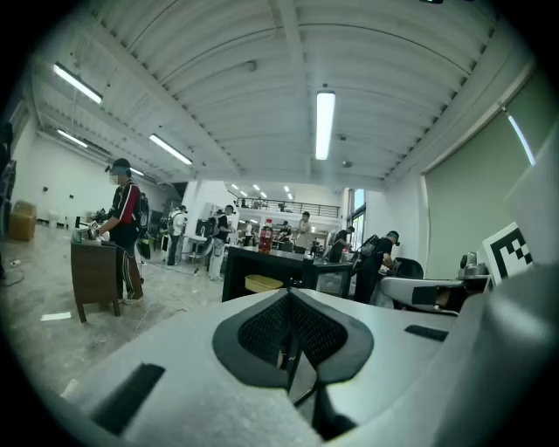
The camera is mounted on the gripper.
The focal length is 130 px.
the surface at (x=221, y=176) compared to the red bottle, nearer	The red bottle
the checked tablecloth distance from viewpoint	No checked tablecloth visible
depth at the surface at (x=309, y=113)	1.51 m
